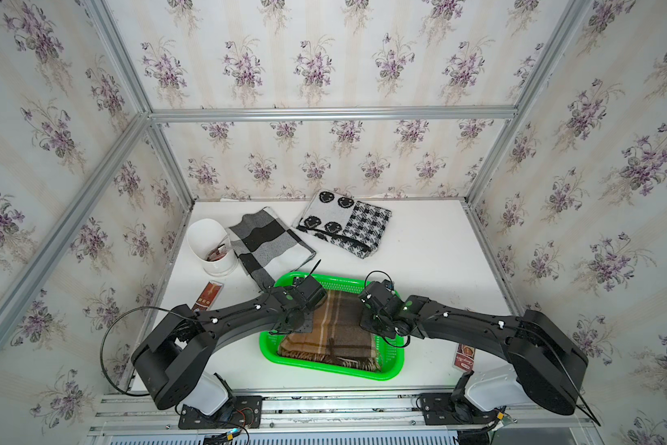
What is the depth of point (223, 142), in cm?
106.9
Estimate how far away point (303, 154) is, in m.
1.123
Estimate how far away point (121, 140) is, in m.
0.837
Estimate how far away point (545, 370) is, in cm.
42.6
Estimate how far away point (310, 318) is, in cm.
78.5
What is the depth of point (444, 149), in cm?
110.9
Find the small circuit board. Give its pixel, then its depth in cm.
(216, 441), 72.1 cm
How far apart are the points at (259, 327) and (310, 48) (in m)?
0.768
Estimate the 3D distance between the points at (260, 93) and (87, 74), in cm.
44.1
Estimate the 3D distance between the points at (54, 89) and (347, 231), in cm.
85.6
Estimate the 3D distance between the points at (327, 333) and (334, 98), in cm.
73.1
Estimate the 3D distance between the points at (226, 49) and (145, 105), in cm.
31.3
